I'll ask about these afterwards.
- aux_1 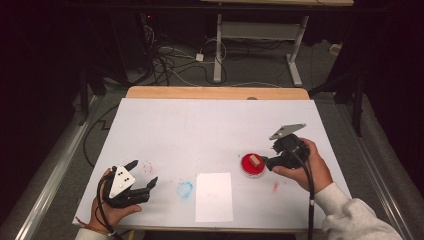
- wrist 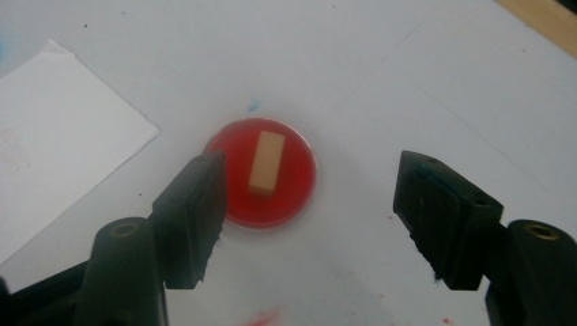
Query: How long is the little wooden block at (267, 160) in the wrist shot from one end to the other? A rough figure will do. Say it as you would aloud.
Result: Four centimetres
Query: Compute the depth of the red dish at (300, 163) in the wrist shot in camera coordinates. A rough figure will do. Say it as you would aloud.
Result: Twenty centimetres
